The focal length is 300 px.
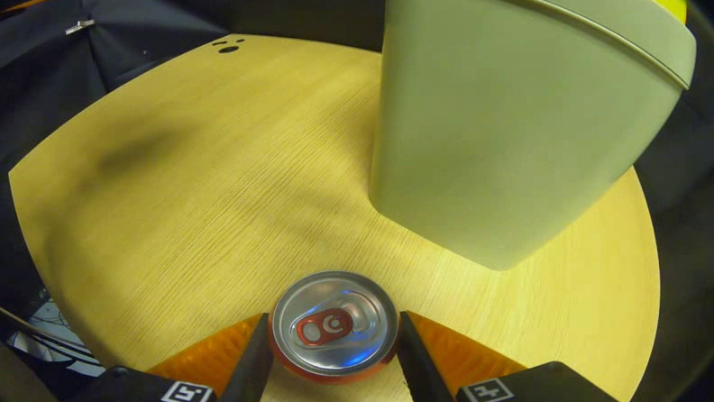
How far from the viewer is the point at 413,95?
0.160m

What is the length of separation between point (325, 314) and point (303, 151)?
0.791ft

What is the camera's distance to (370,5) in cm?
44.1

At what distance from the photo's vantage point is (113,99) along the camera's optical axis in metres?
0.412

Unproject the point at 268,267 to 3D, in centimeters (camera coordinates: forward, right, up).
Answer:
(22.9, -7.4, -6.3)

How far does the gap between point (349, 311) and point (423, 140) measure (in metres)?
0.126

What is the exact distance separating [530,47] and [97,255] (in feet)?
1.303

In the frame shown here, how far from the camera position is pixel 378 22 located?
18.83 inches

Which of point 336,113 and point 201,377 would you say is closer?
point 201,377

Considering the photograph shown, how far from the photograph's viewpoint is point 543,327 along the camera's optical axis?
201mm

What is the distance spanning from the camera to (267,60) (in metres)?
0.504

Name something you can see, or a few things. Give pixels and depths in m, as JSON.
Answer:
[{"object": "green garbage bin", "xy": [504, 127], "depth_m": 0.139}, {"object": "pop can", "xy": [332, 324], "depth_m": 0.120}, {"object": "desk", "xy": [178, 209], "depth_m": 0.258}]

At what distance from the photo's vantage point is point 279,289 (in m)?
0.217

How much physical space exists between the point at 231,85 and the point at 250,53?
0.583 feet

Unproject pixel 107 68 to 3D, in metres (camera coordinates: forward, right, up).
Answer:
(0.558, -0.783, 0.490)

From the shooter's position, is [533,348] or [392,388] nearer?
[392,388]

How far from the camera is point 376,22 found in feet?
1.574

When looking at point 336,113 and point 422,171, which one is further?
point 336,113
